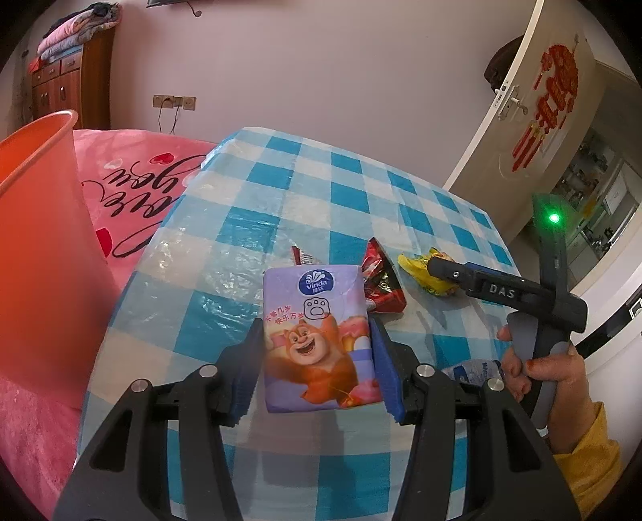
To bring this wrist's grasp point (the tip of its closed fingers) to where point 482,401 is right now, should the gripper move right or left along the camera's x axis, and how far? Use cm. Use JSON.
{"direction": "right", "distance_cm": 5.6}

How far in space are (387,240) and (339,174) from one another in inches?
5.69

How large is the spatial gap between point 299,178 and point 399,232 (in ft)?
0.512

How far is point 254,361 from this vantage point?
0.094 m

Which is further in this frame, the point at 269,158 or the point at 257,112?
the point at 257,112

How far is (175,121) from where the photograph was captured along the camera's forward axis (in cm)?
123.9

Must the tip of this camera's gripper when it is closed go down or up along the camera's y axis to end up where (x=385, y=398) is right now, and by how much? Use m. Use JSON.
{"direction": "down", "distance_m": 0.019}

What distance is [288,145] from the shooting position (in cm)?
39.4

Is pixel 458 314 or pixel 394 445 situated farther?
pixel 458 314

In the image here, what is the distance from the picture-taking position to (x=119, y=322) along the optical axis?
0.463ft

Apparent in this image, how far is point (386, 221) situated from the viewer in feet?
1.077

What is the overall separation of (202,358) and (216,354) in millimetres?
11

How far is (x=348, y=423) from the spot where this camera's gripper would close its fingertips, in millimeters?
89

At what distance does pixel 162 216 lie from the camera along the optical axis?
348mm

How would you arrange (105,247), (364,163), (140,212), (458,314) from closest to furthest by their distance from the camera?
(458,314) < (105,247) < (140,212) < (364,163)

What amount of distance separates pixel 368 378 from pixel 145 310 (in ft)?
0.552

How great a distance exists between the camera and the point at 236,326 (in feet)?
0.578

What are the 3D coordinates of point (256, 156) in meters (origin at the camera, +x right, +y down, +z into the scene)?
(-0.091, -0.158, 0.339)

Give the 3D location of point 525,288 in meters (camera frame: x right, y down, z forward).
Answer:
(0.159, 0.021, 0.137)

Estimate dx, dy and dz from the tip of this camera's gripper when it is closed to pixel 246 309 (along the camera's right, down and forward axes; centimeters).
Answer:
(-5.6, 0.3, 5.8)

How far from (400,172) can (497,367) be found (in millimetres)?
406

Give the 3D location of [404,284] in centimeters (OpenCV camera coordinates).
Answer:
(9.7, 2.5, 26.0)

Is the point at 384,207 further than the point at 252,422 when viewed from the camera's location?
Yes

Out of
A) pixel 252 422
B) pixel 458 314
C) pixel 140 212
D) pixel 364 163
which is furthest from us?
pixel 364 163

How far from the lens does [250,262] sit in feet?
0.717

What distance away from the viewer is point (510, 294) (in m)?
0.146
